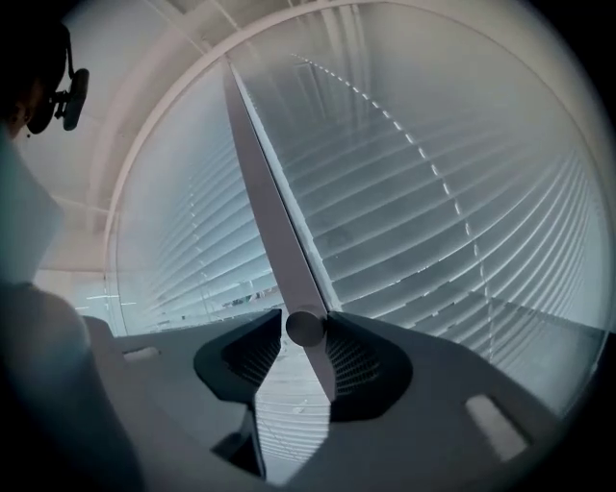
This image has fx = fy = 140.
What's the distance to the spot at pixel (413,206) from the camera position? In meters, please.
Around 0.119 m.
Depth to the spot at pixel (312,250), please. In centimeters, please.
About 14.3 cm from the camera.
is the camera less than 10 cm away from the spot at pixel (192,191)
no
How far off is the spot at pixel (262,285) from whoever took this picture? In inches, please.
About 6.7 in from the camera.
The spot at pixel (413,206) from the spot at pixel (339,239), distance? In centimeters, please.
It's about 8.0 cm.
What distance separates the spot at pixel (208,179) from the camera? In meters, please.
0.220 m from the camera.
